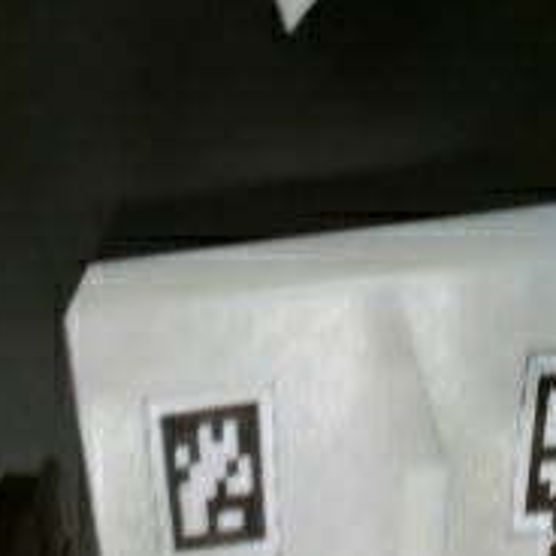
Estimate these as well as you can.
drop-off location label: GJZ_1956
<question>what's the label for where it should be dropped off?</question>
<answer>GJZ_1956</answer>
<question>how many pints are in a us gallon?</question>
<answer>there are 8 us pints in a us gallon.</answer>
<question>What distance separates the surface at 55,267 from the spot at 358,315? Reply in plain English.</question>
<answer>The Euclidean distance from the surface at 55,267 to the spot at 358,315 measures 6 cm.</answer>
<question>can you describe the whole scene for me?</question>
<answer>a large white object with a slanted top edge fills much of the lower part of the view, against a very dark background. it has black and white square-patterned markers on it, one toward the lower left and another cut off at the right edge. a small pale pointed shape pokes in at the top, and there's something dark and unclear in the bottom left corner.</answer>
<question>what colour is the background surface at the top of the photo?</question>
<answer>it's very dark, close to black.</answer>
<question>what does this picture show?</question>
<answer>a blurry close view of a big white object with black and white coded markers on it, in front of a dark background.</answer>
